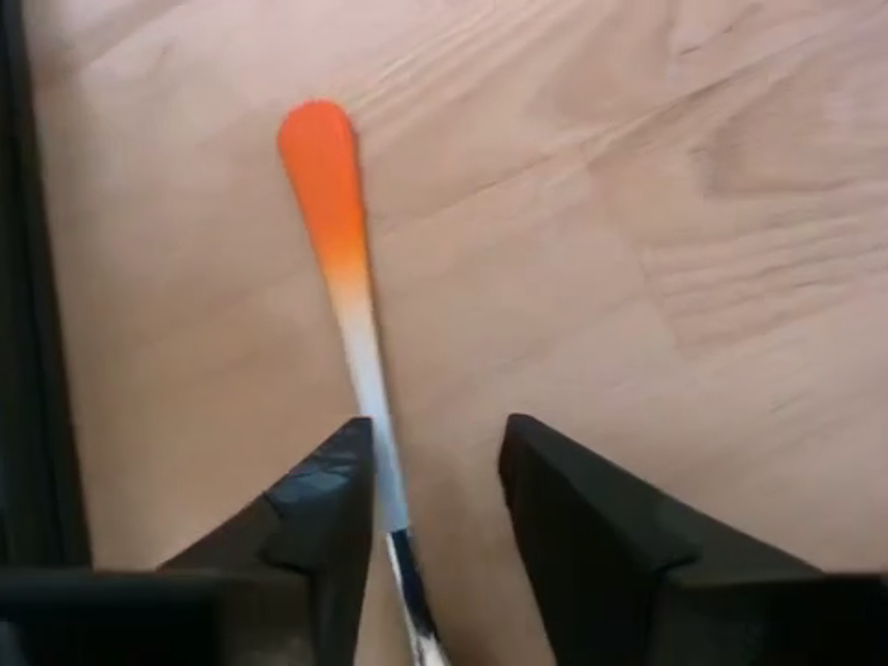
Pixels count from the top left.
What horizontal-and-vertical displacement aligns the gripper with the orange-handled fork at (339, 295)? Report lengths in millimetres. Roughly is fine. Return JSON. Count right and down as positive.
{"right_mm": -19, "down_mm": -23}
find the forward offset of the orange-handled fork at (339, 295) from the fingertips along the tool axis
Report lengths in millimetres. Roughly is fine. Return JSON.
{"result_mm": 18}
